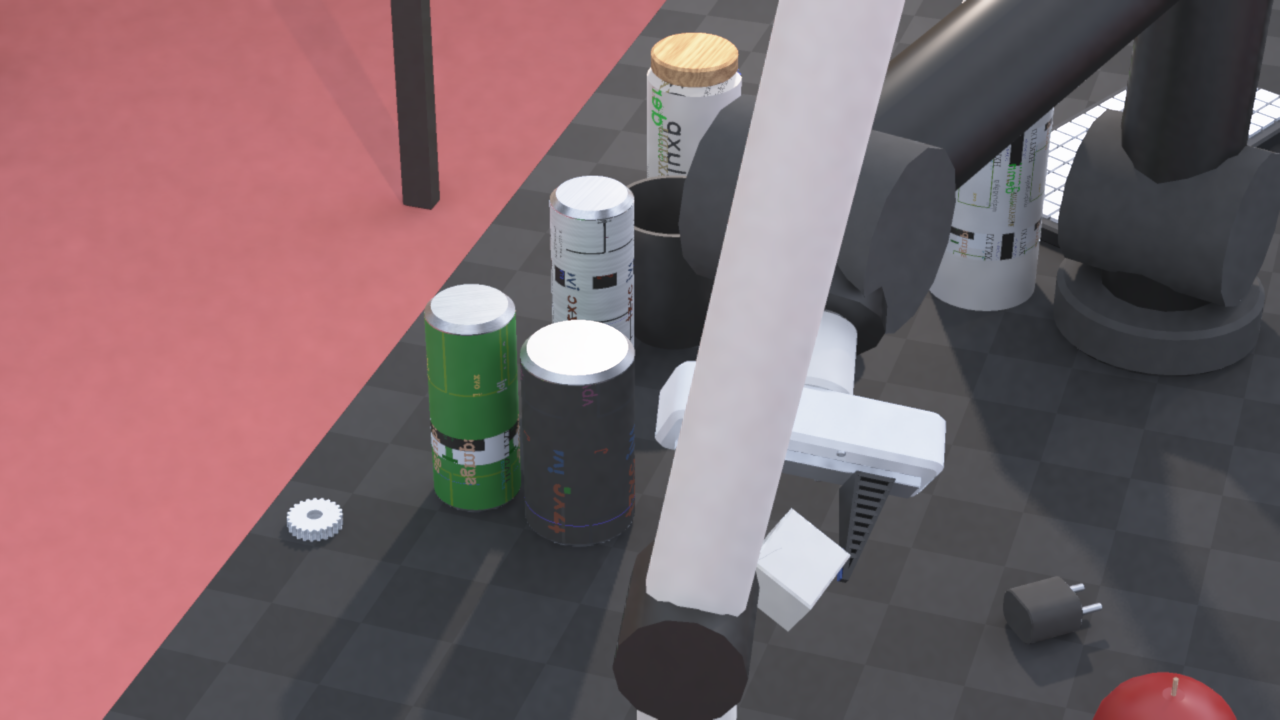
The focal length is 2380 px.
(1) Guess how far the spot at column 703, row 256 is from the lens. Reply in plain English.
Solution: Looking through the camera, the spot at column 703, row 256 is about 1.29 metres away.
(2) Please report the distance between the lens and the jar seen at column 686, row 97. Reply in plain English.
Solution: Measured from the camera, the jar seen at column 686, row 97 is 1.70 metres away.
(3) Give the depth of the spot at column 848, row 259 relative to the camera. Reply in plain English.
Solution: In camera coordinates, the spot at column 848, row 259 has a depth of 1.24 metres.
